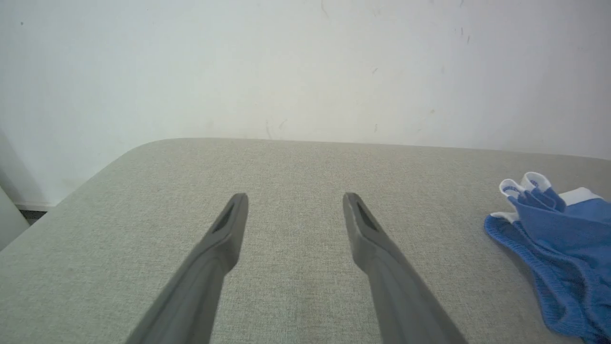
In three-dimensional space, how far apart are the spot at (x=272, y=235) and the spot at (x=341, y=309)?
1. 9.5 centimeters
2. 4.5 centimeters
1. 9.5 centimeters
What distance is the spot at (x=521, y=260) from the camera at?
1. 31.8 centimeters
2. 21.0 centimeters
2. 21.0 centimeters
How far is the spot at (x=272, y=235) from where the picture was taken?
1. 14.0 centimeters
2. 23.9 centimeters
2. 23.9 centimeters
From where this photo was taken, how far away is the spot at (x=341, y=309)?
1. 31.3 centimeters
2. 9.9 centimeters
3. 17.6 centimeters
3. 17.6 centimeters
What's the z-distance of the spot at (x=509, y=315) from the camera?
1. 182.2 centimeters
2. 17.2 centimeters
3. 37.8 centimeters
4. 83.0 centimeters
2. 17.2 centimeters
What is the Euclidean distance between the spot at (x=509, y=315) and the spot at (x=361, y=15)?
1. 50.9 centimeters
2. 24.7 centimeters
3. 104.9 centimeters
1. 50.9 centimeters
